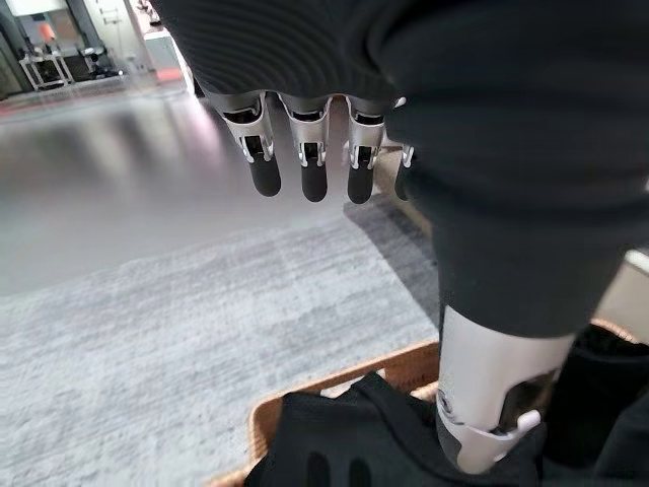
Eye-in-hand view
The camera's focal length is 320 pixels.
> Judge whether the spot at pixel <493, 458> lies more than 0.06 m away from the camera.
yes
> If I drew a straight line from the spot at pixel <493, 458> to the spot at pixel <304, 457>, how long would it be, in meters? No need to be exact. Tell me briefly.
Close to 0.18 m.
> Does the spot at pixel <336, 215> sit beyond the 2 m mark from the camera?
no
